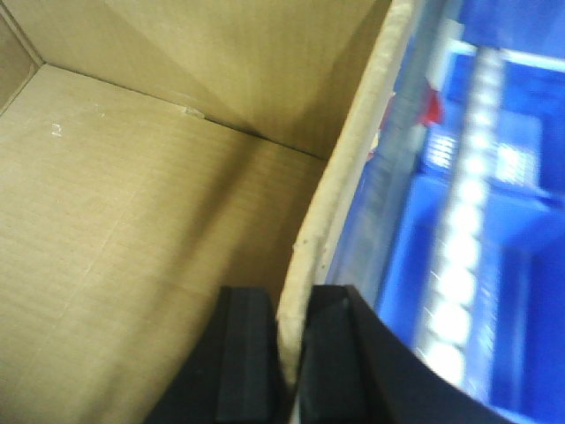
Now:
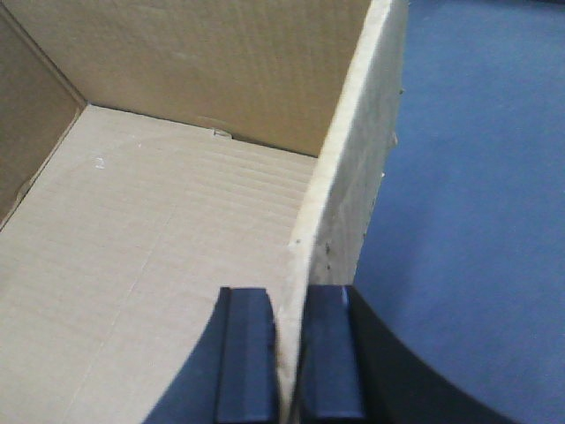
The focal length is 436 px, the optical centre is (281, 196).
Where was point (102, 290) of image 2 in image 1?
[57, 272]
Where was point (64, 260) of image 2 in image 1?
[15, 235]
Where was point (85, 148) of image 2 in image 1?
[39, 110]
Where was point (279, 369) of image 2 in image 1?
moved
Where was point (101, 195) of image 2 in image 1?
[57, 165]
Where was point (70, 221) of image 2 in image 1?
[21, 192]
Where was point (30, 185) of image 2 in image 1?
out of view
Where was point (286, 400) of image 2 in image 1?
moved
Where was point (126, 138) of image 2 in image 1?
[87, 101]
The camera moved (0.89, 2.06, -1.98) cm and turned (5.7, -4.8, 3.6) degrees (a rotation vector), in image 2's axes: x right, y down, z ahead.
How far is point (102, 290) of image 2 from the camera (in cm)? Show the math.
Match in image 1: (57, 272)
Lens distortion: small
Corrected for the turn = (57, 272) rotated by (-5.7, 4.8, -3.6) degrees = (103, 327)
Disparity in y = 327 - 290 = 37 px
Pixels from centre = 327 - 196 = 131 px
Depth = (focal length * move down - pixels from centre * move ahead) / disparity = (436 * 2.06 - 131 * (-1.98)) / 37 = (898.16 - (-259.38)) / 37 = 1157.54 / 37 = 31.3 cm
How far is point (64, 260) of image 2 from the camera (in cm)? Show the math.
Match in image 1: (15, 235)
Lens distortion: small
Corrected for the turn = (15, 235) rotated by (-5.7, 4.8, -3.6) degrees = (63, 292)
Disparity in y = 292 - 260 = 32 px
Pixels from centre = 292 - 196 = 96 px
Depth = (focal length * move down - pixels from centre * move ahead) / disparity = (436 * 2.06 - 96 * (-1.98)) / 32 = (898.16 - (-190.08)) / 32 = 1088.24 / 32 = 34.0 cm
